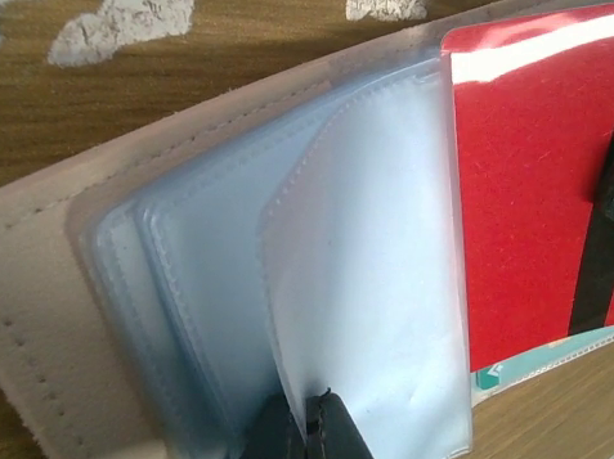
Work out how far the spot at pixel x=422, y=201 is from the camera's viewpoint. 3.8 inches.
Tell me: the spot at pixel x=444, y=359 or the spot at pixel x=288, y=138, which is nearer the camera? The spot at pixel x=288, y=138.
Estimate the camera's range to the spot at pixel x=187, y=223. 2.9 inches.
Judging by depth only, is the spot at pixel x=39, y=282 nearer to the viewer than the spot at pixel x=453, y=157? Yes.
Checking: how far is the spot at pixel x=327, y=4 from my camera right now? 3.2 inches.
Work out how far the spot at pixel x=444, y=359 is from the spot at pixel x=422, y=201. 1.7 inches.
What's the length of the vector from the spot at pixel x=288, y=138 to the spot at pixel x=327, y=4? 0.9 inches.
